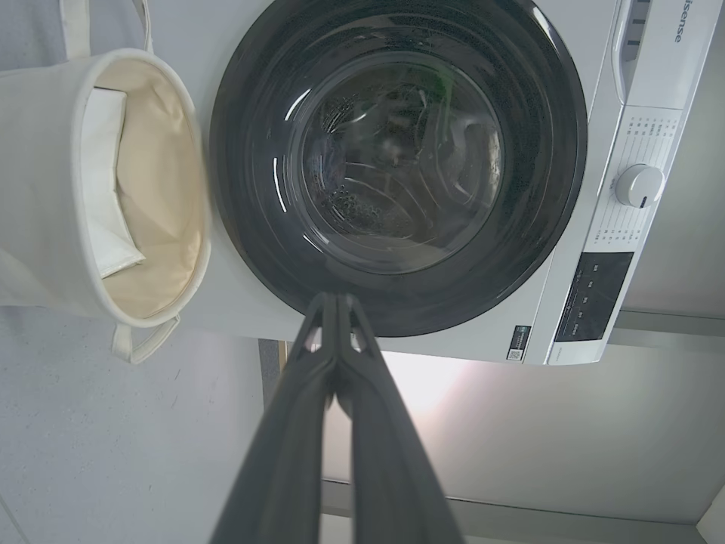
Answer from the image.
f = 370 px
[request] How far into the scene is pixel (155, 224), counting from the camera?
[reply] 0.537 m or so.
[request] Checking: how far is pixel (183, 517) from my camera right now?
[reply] Approximately 1.034 m.
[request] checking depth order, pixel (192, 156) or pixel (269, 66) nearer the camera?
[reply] Pixel (269, 66), it seems.
